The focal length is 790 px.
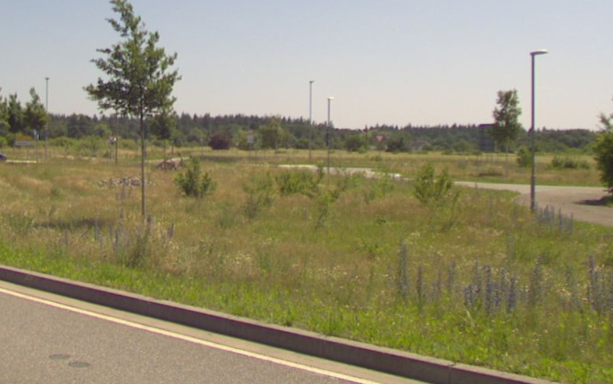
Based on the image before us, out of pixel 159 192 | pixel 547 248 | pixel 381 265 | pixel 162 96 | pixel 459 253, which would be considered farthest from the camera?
pixel 159 192

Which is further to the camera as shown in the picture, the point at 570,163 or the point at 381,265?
the point at 570,163

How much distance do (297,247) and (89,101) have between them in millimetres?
6645

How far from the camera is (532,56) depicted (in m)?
27.3

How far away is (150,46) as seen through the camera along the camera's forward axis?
741 inches

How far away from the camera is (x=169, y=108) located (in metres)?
18.9

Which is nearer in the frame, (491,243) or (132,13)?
(491,243)

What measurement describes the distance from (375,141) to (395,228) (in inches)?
1840

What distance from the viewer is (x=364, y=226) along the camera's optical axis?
791 inches

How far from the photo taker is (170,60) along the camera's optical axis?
755 inches

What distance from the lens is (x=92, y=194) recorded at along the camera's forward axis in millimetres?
29447

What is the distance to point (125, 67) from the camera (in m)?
18.4

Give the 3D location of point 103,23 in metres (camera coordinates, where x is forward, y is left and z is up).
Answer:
(18.44, 4.84, 3.93)

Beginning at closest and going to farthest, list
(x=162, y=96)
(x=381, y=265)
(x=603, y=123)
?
(x=381, y=265)
(x=162, y=96)
(x=603, y=123)

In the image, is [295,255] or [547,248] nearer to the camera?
[295,255]

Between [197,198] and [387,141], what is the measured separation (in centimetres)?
4069

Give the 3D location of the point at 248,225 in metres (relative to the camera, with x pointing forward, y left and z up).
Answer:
(19.89, 1.49, -0.80)

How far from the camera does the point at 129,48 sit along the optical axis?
1813cm

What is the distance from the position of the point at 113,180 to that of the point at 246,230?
18.9m

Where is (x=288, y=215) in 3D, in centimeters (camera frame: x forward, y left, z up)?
(2202, 56, -60)

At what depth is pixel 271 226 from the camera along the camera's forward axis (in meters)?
19.8

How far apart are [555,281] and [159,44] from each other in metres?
10.5

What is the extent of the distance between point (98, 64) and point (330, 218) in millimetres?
6619
